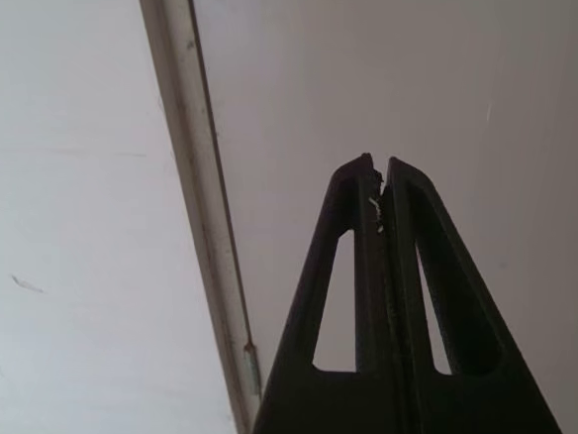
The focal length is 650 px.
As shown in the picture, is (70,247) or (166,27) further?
(70,247)

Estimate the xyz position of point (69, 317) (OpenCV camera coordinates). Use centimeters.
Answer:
(-27.2, 12.5, 82.5)

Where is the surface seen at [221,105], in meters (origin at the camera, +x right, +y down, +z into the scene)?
(-0.063, -0.106, 0.616)

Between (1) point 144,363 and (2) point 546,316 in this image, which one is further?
(1) point 144,363

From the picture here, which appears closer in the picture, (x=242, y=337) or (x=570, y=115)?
(x=570, y=115)

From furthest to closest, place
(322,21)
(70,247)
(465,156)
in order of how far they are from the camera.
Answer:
(70,247) > (465,156) > (322,21)

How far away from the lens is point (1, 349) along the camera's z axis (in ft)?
2.954

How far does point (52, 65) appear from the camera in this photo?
0.574 meters

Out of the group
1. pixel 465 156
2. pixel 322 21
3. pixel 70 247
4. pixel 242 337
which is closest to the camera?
pixel 322 21

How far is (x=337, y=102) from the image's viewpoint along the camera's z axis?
0.591m

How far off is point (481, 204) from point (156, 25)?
1.158 ft

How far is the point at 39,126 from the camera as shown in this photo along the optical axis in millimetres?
622

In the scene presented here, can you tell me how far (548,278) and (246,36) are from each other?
16.32 inches

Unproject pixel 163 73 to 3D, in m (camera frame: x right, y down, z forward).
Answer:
(-0.109, -0.127, 0.576)

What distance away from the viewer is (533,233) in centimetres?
65.7

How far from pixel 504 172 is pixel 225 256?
327mm

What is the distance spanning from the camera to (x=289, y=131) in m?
0.623

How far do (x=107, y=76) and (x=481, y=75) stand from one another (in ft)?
1.069

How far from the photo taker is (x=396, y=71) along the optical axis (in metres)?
0.561

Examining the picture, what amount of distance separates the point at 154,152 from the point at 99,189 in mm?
85

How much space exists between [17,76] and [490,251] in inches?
19.48

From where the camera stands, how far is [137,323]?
2.662 ft

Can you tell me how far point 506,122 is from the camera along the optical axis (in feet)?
1.891
